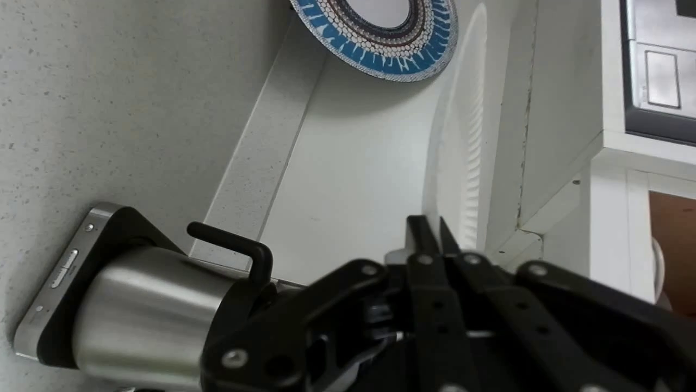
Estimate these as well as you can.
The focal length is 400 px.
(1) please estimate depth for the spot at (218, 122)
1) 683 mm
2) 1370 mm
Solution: 1
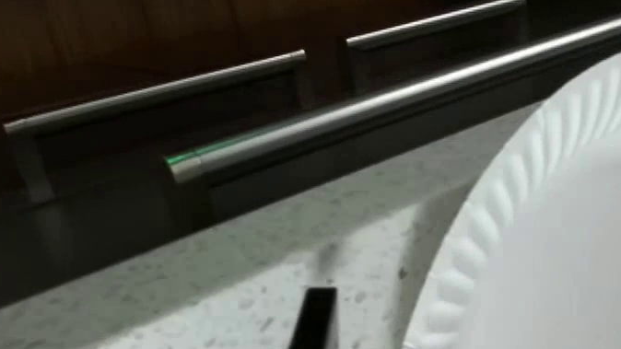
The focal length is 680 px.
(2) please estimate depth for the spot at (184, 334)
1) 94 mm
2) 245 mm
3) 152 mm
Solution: 3
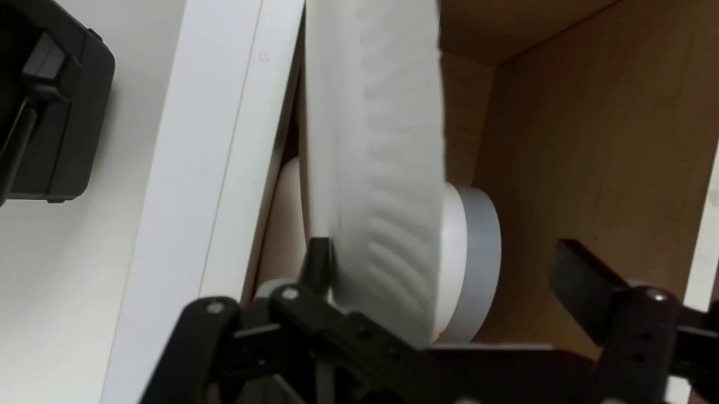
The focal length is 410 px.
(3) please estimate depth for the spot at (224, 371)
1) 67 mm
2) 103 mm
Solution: 2
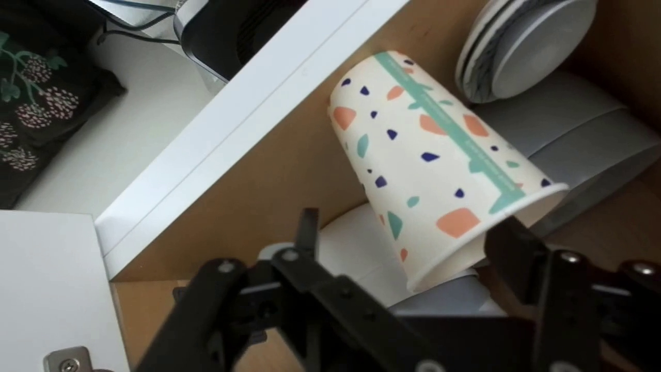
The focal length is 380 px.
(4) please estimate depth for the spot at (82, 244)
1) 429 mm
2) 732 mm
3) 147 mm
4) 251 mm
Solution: 4
